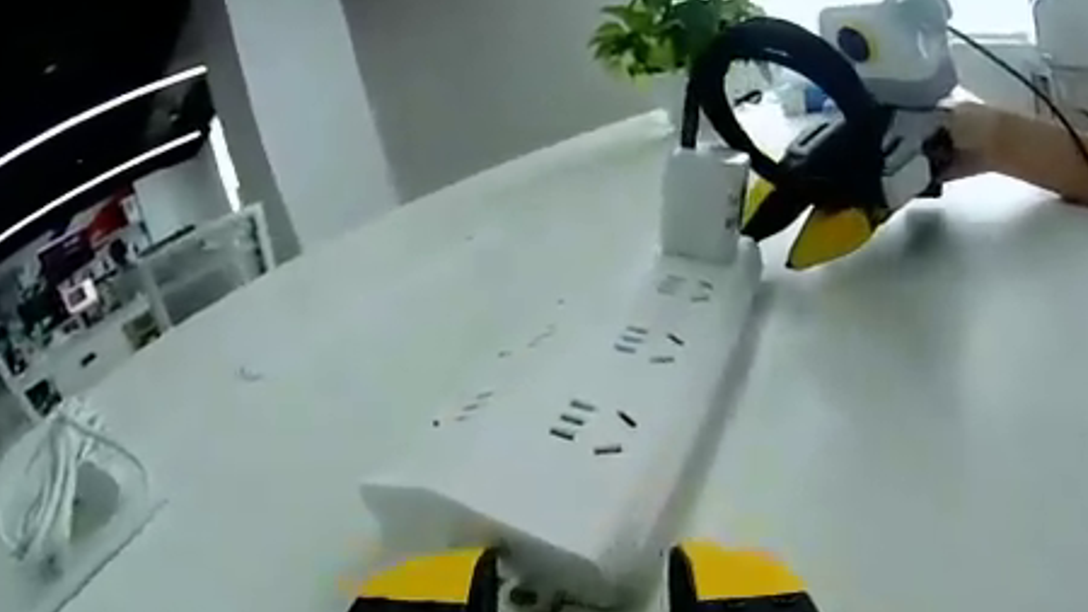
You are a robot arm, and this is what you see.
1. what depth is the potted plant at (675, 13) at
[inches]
about 31.6 inches
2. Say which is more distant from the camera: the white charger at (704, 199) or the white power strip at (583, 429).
the white charger
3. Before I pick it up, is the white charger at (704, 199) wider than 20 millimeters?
yes
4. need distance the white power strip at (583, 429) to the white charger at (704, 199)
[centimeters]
about 12.7 centimeters
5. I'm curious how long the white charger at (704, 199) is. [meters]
about 0.051 meters
